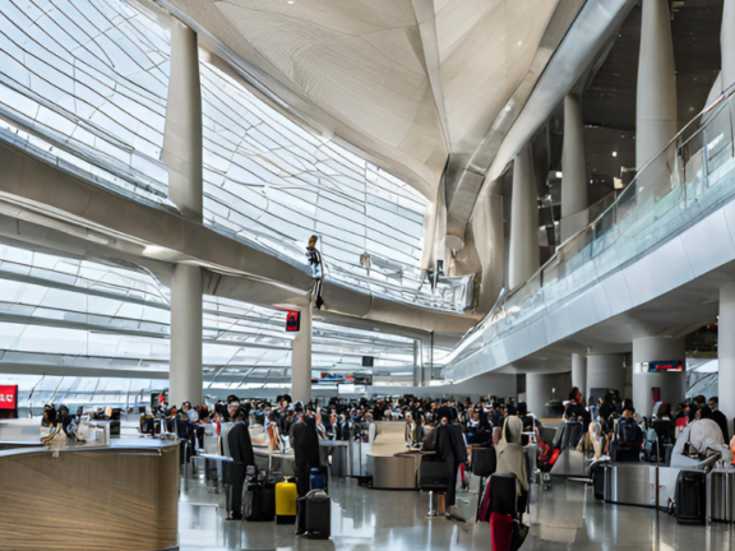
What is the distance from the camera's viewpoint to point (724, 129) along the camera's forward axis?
13.1 meters

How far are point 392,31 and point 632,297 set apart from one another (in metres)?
12.9

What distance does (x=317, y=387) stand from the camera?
65033 mm

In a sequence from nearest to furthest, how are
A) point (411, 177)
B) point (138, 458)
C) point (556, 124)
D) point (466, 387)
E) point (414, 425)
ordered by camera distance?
point (138, 458), point (414, 425), point (556, 124), point (411, 177), point (466, 387)

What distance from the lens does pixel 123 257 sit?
2832cm

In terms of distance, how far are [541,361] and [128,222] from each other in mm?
19099

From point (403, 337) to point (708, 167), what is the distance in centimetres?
5258

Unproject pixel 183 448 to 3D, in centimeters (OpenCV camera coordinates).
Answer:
(-400, 375, 2129)

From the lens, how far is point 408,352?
68.2 m

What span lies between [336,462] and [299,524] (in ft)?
26.5

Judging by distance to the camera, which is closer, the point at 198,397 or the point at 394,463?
the point at 394,463

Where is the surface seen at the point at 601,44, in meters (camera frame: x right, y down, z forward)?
(6.88, -6.80, 28.74)

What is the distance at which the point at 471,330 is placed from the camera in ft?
134

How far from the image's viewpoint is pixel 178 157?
29334mm

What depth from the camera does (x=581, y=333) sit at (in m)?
23.9

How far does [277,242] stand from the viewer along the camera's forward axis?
3616 centimetres

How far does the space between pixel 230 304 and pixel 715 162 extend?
3165 cm

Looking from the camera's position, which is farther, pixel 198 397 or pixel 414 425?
pixel 198 397

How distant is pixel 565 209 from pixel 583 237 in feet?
49.0

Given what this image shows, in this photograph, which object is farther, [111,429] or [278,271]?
[278,271]

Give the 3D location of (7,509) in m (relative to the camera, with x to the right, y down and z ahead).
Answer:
(-2.80, 1.82, 7.65)

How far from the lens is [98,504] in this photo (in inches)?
343

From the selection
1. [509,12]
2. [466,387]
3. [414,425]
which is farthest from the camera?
[466,387]
